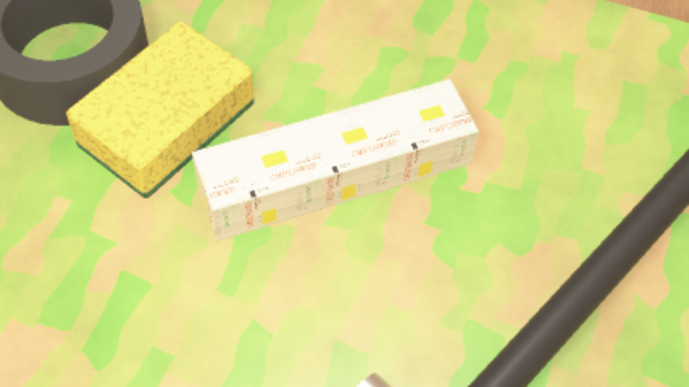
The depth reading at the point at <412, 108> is 67.0 cm.
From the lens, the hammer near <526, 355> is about 59.4 cm away.
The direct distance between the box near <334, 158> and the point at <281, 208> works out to 4.7 cm.
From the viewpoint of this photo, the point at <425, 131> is 66.1 cm away.
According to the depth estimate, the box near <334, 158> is 64.7 cm from the camera.
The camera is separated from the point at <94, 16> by 74.5 cm.
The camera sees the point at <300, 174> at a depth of 64.0 cm.
